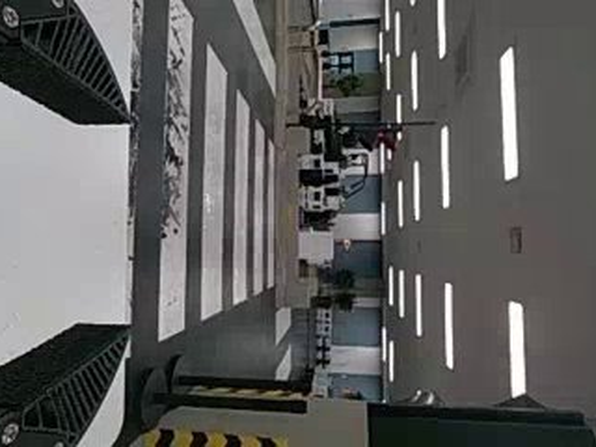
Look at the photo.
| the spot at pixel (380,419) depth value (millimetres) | 1456 |
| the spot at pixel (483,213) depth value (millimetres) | 4790 |
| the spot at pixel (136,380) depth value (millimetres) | 2113 |
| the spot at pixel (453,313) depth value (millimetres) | 5976 |
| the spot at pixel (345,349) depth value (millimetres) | 14534 |
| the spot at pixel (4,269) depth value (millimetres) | 381 |
